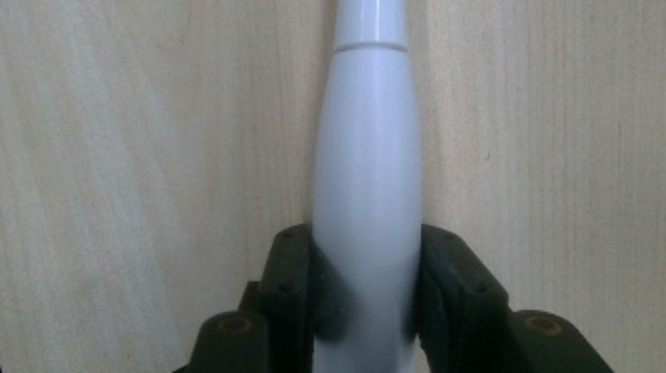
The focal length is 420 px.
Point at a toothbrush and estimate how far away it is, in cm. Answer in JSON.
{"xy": [366, 224], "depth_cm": 8.1}
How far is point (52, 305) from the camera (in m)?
0.115
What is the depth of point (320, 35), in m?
0.099
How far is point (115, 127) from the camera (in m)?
0.105
